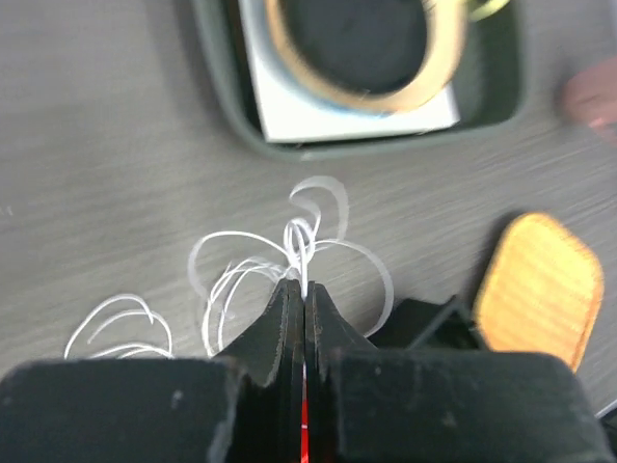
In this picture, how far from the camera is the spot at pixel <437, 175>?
47.2 centimetres.

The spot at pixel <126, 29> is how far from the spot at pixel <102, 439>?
39.2 centimetres.

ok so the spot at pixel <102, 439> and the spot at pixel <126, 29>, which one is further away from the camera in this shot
The spot at pixel <126, 29>.

